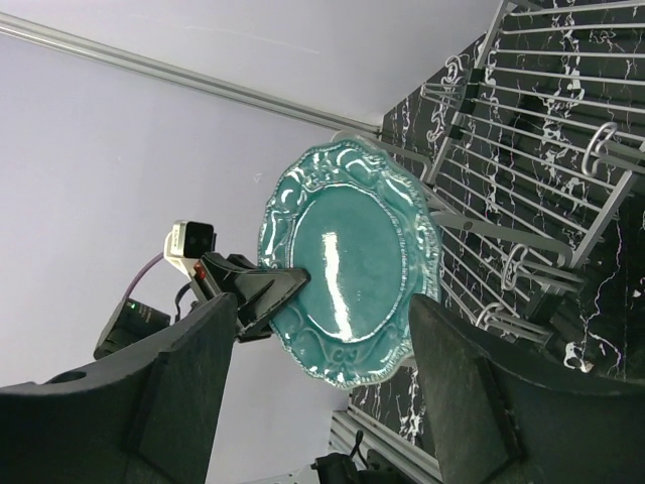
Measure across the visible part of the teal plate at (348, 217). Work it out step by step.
True size: about 19.5 cm
Edge pixels: (326, 144), (377, 382)
Apparent size = sqrt((377 - 326)^2 + (382 - 144)^2) = 243 px
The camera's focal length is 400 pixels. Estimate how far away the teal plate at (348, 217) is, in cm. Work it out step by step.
Distance from the camera = focal length * true size / apparent size = 400 * 19.5 / 243 = 32.1 cm
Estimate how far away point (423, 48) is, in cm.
73.1
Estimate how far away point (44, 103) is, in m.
0.820
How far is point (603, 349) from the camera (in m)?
0.397
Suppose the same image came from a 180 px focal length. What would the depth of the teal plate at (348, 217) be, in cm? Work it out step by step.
Distance from the camera = focal length * true size / apparent size = 180 * 19.5 / 243 = 14.4 cm
